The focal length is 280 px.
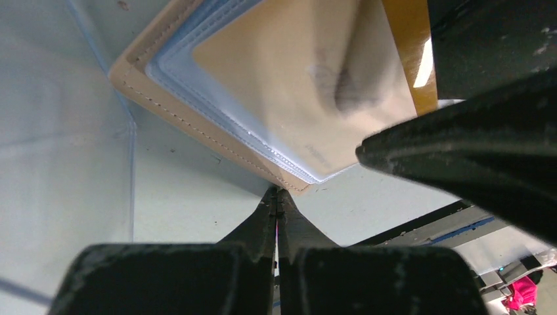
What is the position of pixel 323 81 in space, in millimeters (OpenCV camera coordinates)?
(14, -24, 90)

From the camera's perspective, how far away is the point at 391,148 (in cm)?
7.3

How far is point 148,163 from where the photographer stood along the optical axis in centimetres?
10.9

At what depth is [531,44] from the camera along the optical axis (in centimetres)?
6.9

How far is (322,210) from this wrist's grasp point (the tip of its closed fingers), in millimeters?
46

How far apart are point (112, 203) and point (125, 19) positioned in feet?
0.27

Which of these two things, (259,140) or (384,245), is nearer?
(259,140)

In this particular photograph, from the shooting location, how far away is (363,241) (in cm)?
24.8

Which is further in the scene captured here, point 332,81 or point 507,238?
point 507,238

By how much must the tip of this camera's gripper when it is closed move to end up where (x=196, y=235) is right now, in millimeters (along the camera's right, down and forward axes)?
(-47, 26, 13)

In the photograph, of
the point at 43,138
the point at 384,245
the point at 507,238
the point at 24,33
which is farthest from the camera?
the point at 507,238

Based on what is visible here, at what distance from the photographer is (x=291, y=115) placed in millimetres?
100

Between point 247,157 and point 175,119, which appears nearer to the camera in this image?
point 175,119

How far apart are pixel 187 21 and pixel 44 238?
0.12 meters

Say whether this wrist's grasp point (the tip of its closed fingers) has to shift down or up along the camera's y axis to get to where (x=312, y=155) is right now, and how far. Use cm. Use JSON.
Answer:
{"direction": "up", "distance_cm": 2.0}

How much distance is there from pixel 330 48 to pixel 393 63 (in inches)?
0.92

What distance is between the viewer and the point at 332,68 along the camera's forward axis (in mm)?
87

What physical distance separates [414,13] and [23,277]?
206mm

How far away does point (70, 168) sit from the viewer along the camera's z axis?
0.10 metres

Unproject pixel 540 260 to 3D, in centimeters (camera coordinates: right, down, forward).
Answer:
(56.8, 22.5, 61.3)

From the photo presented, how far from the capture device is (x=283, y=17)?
0.07m

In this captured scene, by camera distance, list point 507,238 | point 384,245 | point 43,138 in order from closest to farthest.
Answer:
point 43,138, point 384,245, point 507,238

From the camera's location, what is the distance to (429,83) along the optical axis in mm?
97

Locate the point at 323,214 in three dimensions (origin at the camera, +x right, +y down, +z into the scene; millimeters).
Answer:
(28, 38, 187)

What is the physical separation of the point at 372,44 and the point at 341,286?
0.241 ft

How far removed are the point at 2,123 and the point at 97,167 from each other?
2.9cm

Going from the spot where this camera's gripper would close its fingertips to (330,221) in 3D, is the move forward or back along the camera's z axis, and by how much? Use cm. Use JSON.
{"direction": "forward", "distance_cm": 4.9}
